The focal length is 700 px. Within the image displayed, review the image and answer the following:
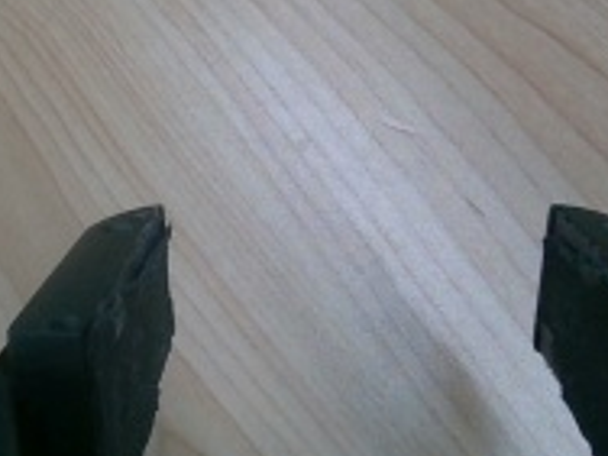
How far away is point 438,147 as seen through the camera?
15.9 cm

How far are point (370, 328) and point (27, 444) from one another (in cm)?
8.5

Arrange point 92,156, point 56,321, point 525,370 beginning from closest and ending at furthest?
1. point 56,321
2. point 525,370
3. point 92,156

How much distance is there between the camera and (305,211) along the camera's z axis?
155 millimetres

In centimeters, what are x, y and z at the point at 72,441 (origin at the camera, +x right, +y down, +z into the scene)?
(-2.4, 2.2, 7.1)

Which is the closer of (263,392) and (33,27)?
(263,392)

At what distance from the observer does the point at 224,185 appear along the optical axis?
0.521ft

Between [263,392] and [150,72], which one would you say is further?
[150,72]

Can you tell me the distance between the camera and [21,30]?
7.01 inches

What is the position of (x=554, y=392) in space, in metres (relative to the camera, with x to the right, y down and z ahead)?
(0.049, 0.032, 0.138)

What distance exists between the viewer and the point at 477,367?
0.141 metres

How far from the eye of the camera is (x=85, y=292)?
0.248 feet

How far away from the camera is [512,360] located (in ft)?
0.463

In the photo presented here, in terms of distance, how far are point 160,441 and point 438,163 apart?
8.4 centimetres

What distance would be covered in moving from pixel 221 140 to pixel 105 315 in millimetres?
95

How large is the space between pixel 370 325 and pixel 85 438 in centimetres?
8.2

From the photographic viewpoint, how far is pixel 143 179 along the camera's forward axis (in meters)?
0.160

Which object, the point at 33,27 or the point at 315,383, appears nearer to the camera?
the point at 315,383

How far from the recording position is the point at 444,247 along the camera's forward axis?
0.151 meters

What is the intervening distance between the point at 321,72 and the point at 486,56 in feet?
0.130

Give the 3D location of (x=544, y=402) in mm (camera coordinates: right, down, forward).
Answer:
(47, 34, 138)

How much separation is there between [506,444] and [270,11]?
0.376 feet

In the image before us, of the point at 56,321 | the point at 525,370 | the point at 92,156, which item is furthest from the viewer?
the point at 92,156
